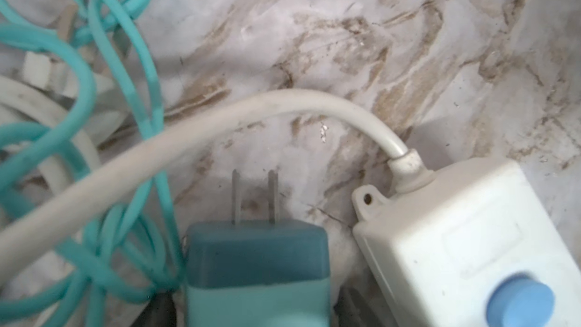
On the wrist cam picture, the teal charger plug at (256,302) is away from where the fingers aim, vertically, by 1.4 cm up.
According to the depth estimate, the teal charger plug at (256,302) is 8.1 cm from the camera.
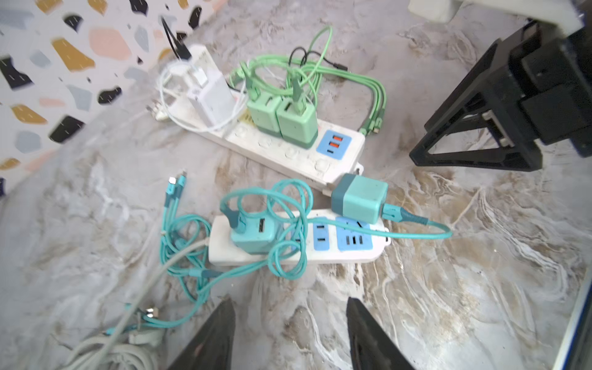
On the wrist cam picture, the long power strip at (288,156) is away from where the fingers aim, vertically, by 0.9 cm up.
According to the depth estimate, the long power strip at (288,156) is 25.4 cm from the camera.
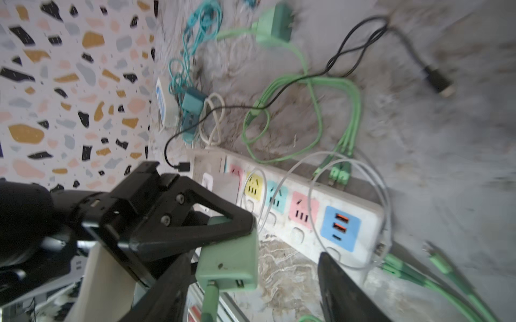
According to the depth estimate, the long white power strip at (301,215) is 21.5 cm from the camera.
